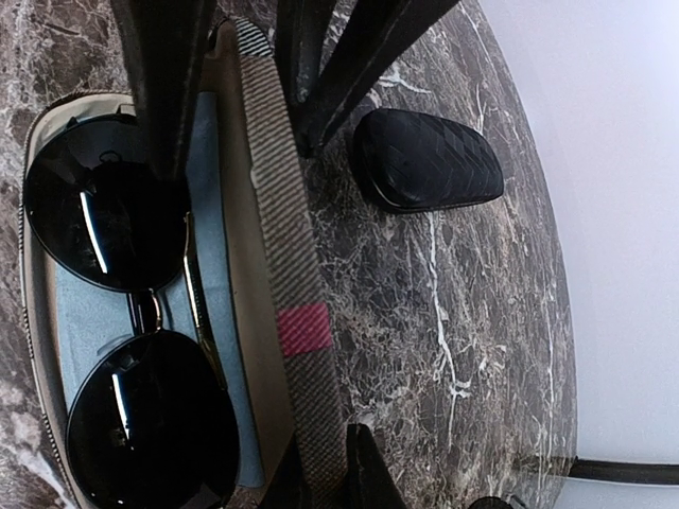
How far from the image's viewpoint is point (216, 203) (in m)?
0.108

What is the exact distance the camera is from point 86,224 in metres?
0.089

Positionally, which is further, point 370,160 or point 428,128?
point 428,128

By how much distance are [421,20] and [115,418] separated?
0.123 m

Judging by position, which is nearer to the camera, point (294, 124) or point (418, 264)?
point (294, 124)

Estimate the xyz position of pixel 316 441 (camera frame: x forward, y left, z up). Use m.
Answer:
(0.066, 0.003, -0.037)

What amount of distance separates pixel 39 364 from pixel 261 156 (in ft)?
0.323

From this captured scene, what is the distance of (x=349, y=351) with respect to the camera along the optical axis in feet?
0.606

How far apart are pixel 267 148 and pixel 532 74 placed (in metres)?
0.568

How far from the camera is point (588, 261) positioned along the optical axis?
0.473 metres

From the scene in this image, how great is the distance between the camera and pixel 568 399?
0.457 meters

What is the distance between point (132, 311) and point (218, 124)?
0.065m

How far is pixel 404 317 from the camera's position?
8.49 inches

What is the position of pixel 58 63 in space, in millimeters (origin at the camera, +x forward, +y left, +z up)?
(105, 111, 79)

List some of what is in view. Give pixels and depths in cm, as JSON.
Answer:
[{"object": "open striped case", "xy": [30, 317], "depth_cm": 8.8}, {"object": "sunglasses", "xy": [106, 207], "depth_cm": 9.3}]

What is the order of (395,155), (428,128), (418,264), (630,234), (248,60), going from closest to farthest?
(248,60)
(395,155)
(428,128)
(418,264)
(630,234)

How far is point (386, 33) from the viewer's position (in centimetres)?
6.1

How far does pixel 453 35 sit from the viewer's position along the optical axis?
343 millimetres
